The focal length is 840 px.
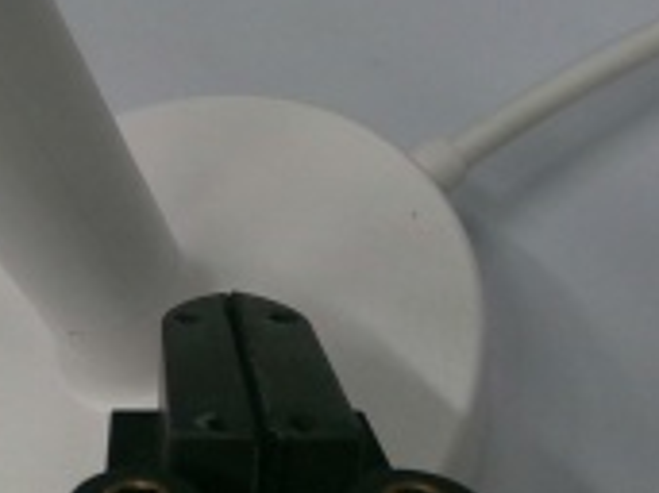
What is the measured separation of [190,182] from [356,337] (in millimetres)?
43

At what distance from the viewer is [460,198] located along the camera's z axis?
0.174 m

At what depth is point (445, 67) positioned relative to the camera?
0.642ft

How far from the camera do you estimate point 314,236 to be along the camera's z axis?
0.134 meters

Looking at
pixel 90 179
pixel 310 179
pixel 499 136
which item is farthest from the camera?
pixel 499 136

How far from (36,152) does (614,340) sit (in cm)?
10.3

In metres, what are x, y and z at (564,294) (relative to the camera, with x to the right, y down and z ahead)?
(0.039, 0.009, 0.157)

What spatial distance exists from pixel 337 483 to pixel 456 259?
0.063 m

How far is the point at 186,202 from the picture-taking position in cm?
14.3

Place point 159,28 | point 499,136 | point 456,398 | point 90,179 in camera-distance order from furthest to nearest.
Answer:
point 159,28 > point 499,136 > point 456,398 > point 90,179

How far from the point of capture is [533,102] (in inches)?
6.57

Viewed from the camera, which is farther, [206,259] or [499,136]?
[499,136]

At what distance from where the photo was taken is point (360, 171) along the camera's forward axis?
0.462 ft

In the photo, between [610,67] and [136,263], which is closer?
[136,263]

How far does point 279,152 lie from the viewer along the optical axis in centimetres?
14.6

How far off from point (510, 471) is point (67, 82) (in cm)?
9.3

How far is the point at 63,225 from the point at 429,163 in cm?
7.9

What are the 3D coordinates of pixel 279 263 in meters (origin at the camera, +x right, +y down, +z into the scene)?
(-0.008, 0.003, 0.132)

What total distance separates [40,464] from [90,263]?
0.036m

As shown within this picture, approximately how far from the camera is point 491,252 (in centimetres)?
16.5

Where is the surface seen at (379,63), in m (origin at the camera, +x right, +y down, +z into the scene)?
(0.010, -0.041, 0.200)

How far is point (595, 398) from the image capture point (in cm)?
14.4

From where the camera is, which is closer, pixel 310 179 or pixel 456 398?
pixel 456 398
